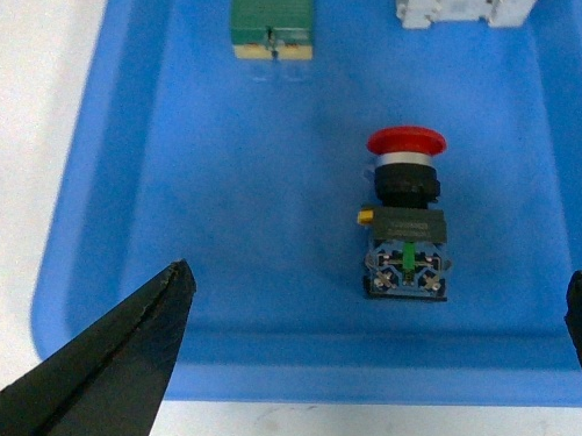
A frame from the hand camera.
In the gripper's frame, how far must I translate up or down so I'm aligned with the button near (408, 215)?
Down: 49 millimetres

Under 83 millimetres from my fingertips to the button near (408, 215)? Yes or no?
No

